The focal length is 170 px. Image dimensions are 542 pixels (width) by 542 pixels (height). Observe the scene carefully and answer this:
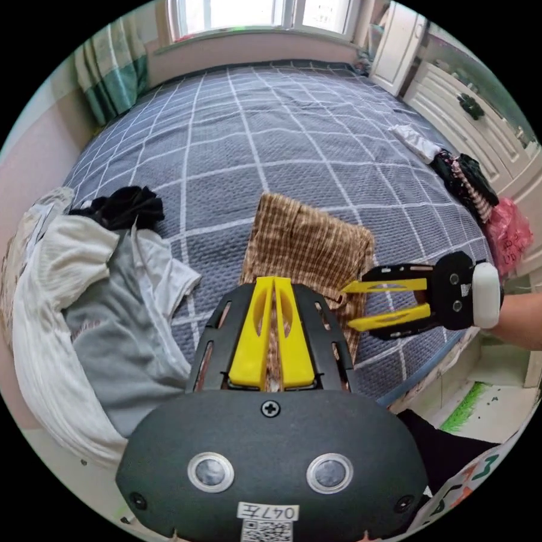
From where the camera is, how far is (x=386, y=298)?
29.1 cm

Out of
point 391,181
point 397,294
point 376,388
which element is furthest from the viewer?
point 391,181

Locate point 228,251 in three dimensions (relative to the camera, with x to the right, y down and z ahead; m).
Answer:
(-0.078, -0.036, 0.304)

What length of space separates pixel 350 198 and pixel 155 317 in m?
0.477

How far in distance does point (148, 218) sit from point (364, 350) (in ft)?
1.574

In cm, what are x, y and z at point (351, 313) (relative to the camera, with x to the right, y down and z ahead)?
(13.5, 7.0, 25.7)

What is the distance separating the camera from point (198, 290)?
0.280 metres

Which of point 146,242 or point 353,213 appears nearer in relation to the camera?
point 146,242

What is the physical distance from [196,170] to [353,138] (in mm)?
524

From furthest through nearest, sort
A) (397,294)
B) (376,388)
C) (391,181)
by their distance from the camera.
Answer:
(391,181)
(397,294)
(376,388)

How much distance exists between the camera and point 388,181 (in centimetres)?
39.4

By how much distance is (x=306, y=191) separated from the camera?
0.356m

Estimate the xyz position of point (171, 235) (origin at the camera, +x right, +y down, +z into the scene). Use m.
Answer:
(-0.200, -0.073, 0.304)

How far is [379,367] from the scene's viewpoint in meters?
0.250

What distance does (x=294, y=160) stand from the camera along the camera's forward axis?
1.259 ft

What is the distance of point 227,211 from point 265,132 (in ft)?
1.060

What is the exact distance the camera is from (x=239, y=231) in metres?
0.313

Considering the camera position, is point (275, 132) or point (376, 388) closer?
point (376, 388)

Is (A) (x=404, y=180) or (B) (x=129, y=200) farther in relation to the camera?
(A) (x=404, y=180)

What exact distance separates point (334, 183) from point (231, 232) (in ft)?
0.913

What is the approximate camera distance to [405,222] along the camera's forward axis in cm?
35.6

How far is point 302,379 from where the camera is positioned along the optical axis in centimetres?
6.0

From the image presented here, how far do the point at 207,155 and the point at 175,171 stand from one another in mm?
96
